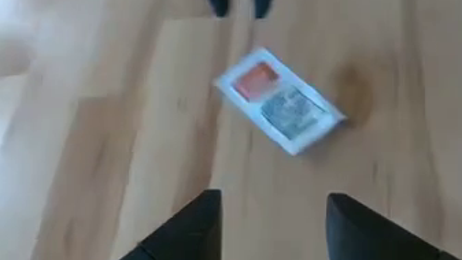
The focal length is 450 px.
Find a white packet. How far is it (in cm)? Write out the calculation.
Position in the image: (280, 101)
Edges: (257, 125), (298, 78)
Apparent span = √((298 − 257)² + (125 − 78)²) = 62 px
Real span ≈ 3.2 cm
Depth = focal length × real span ÷ apparent span = 450 × 3.2 ÷ 62 = 23.2 cm
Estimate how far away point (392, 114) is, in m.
0.199
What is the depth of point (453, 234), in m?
0.172
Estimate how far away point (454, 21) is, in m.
0.211
